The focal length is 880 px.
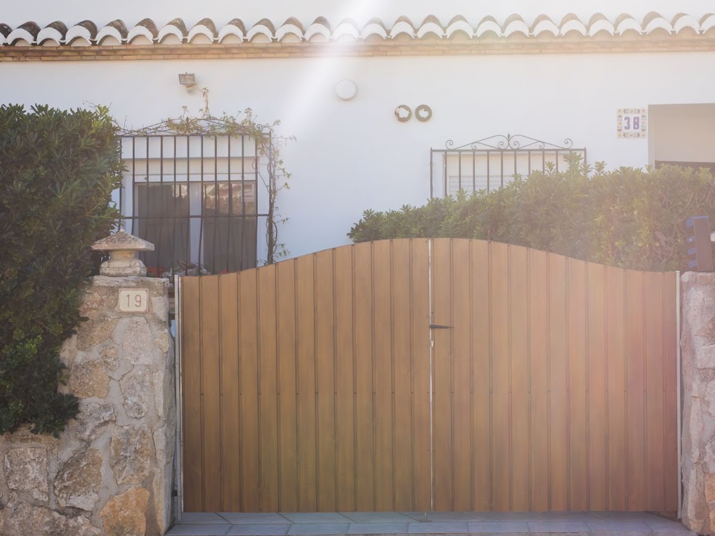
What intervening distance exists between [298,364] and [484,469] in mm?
1424

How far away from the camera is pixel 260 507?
19.3 ft

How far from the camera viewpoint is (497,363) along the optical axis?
5815mm

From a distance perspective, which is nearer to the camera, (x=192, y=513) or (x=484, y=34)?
(x=192, y=513)

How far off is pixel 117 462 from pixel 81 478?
25 cm

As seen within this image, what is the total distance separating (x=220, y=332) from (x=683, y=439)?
3.16 m

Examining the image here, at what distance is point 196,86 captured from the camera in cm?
950

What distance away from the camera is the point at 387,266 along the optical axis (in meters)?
5.88

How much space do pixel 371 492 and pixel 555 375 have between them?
145 centimetres

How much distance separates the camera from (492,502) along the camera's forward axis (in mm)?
5791

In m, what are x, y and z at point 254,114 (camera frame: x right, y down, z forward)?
(-1.10, -1.65, 9.50)

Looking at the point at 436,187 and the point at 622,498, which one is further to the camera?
the point at 436,187

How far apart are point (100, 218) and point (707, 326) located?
3937 mm

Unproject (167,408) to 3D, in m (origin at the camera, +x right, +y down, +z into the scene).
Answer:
(-1.23, 0.91, 5.75)

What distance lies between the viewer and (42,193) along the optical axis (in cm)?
561

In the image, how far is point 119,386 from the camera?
5.68 meters

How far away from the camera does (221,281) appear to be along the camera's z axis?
5932 mm

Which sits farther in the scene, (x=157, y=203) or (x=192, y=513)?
(x=157, y=203)

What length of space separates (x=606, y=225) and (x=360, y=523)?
104 inches

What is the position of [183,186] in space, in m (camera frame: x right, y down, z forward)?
(-1.89, -0.89, 9.67)

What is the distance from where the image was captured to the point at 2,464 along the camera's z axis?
18.7 feet
